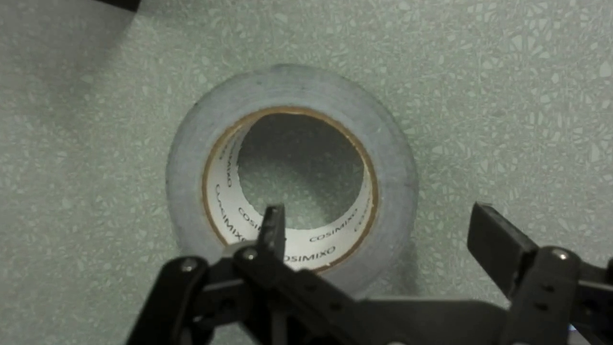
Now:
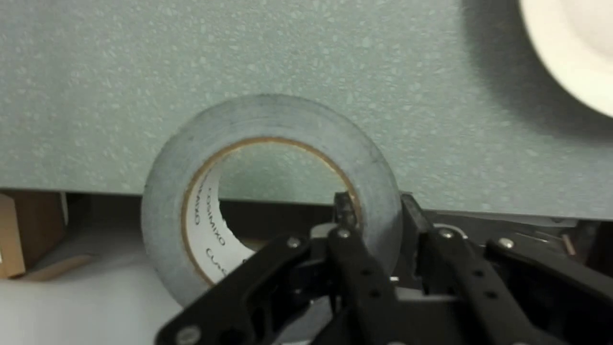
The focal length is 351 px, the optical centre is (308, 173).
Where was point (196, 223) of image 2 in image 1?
moved
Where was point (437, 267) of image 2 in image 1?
on the gripper
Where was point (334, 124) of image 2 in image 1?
moved
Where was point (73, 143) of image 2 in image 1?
hidden
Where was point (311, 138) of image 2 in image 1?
moved
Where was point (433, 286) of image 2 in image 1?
on the gripper
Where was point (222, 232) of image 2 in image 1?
moved
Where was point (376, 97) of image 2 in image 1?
out of view
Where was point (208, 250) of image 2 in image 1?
moved
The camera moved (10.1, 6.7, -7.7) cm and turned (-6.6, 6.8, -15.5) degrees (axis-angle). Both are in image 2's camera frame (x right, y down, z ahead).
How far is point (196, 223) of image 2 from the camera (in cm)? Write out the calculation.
Same point in image 1: it moved, so can't triangulate
Estimated depth ≈ 17.5 cm
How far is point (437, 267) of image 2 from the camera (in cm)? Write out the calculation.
Same point in image 1: it moves with the camera, so can't triangulate
Estimated depth ≈ 11.5 cm
